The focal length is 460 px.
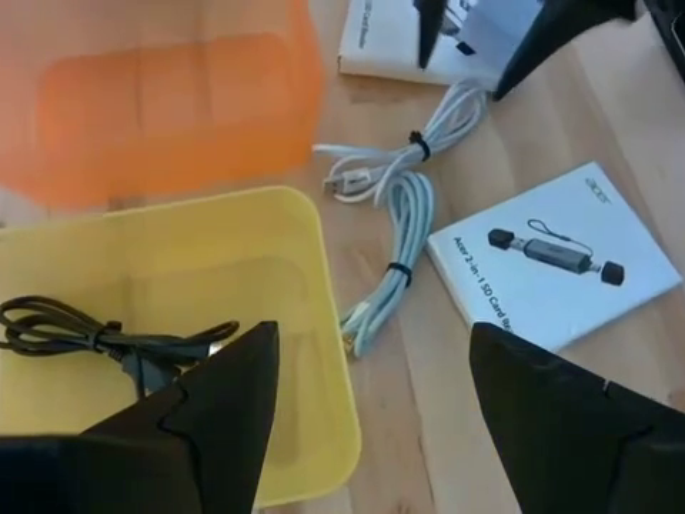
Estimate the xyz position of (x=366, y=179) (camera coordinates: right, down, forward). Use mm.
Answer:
(14, -48, 284)

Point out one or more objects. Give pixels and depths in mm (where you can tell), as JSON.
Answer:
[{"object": "black cable", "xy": [103, 340]}, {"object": "white card", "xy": [552, 257], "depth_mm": 258}, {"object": "yellow bin", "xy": [301, 299], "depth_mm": 256}]

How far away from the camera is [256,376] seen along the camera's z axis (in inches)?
3.28

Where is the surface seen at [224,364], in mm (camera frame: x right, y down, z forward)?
(-21, 19, 80)

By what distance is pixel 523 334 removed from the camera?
0.800ft

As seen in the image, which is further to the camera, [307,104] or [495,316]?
[307,104]

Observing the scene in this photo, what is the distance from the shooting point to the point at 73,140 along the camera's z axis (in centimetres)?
28.2

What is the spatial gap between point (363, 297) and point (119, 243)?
13.0 cm

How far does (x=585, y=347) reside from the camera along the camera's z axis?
0.257m

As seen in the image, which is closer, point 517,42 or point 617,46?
point 517,42

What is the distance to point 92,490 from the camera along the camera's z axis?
0.038 meters

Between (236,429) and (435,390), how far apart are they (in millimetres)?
190

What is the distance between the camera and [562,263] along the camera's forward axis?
0.843 ft

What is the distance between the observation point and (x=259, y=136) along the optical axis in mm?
265

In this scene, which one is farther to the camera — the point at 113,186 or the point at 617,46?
the point at 617,46

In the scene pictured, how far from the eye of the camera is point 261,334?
97mm

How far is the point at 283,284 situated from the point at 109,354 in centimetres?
9.6
